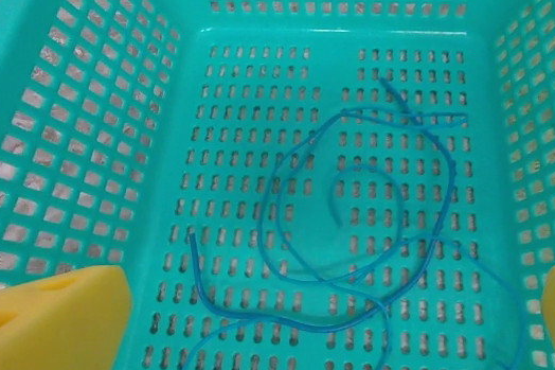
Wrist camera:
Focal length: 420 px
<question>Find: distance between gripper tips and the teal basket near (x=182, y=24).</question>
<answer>About 22.8 cm</answer>
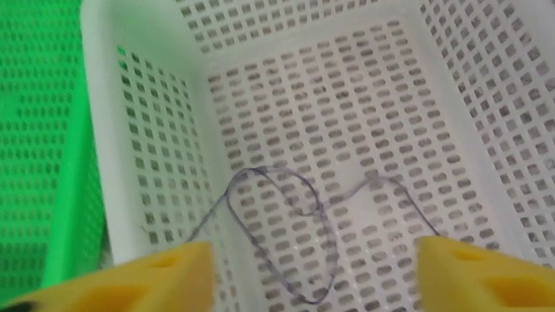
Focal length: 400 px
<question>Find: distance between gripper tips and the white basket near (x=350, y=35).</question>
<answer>About 26.2 cm</answer>
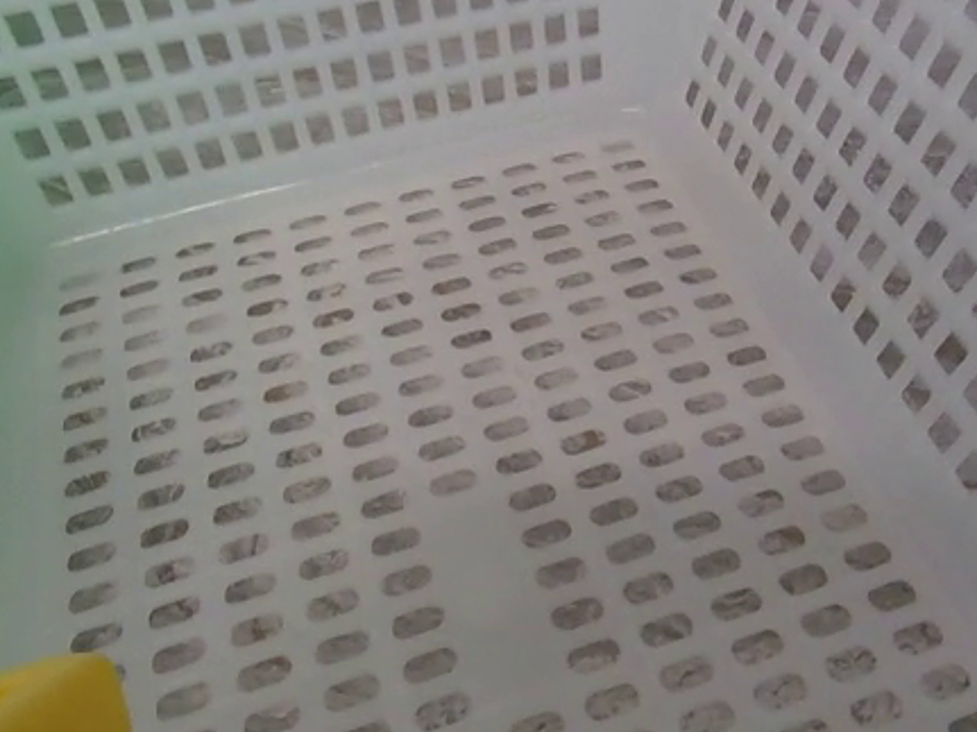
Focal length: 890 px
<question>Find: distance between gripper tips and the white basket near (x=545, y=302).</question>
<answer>About 14.8 cm</answer>
